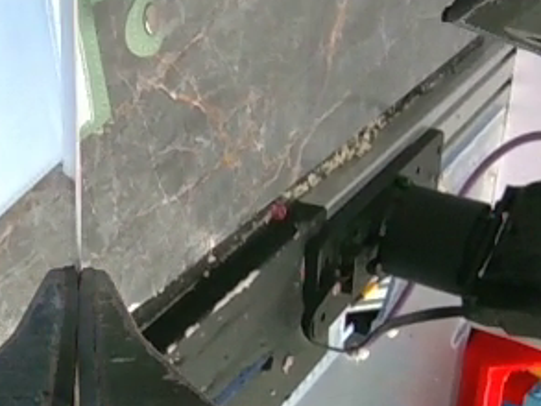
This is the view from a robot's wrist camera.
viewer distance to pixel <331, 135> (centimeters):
47.3
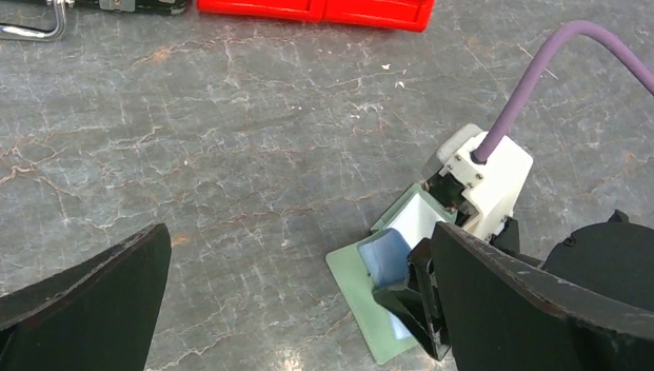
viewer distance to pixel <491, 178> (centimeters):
25.6
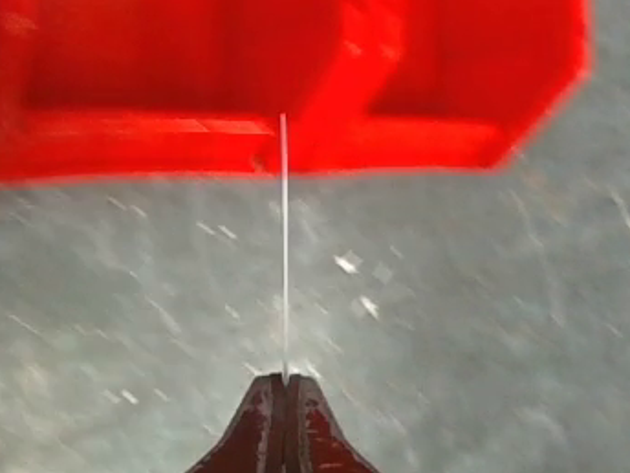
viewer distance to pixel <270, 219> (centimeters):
34.1
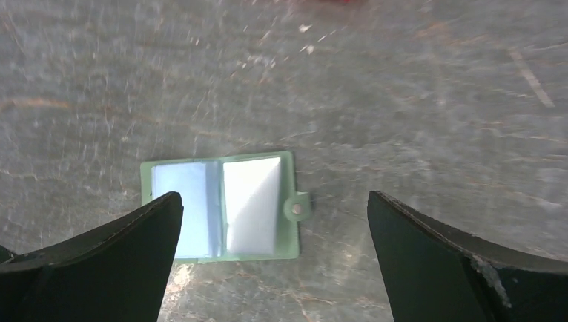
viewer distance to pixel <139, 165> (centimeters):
33.6
